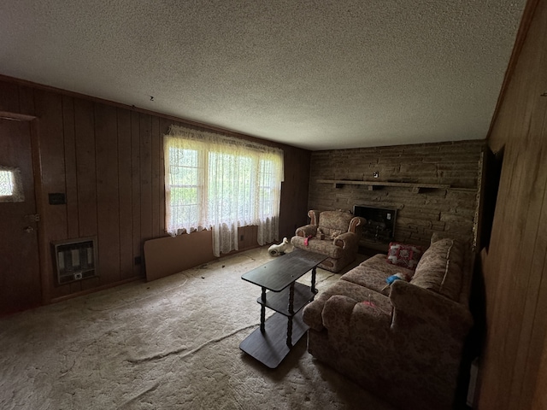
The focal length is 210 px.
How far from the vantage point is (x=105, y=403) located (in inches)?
53.1

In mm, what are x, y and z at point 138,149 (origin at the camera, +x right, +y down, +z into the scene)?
(-1762, -722, 2746)

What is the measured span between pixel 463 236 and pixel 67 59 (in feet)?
17.8

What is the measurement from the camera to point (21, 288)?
215cm

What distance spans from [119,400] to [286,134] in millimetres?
3669

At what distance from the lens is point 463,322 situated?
1150mm

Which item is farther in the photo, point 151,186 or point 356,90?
point 151,186

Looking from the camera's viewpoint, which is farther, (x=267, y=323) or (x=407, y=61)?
(x=267, y=323)

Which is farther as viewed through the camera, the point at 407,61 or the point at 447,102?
the point at 447,102

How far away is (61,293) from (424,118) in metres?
4.69

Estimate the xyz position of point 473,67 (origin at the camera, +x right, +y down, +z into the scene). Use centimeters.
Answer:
(134, -92, 140)

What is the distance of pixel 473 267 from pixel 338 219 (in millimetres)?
2189

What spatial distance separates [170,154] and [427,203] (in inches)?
177

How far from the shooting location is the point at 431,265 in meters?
1.76

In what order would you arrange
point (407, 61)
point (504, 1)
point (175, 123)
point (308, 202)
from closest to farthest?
1. point (504, 1)
2. point (407, 61)
3. point (175, 123)
4. point (308, 202)

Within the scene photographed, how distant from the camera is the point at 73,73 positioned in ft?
5.90

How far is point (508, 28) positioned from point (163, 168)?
3.36 m

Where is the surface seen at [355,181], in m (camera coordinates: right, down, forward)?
(1.81, -0.52, 4.60)

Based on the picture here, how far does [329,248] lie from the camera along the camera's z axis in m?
3.50

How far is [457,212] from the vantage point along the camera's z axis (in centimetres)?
365

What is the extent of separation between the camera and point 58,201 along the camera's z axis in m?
2.27

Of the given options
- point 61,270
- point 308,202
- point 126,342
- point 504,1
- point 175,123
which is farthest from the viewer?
point 308,202

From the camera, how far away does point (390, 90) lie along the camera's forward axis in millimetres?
1842
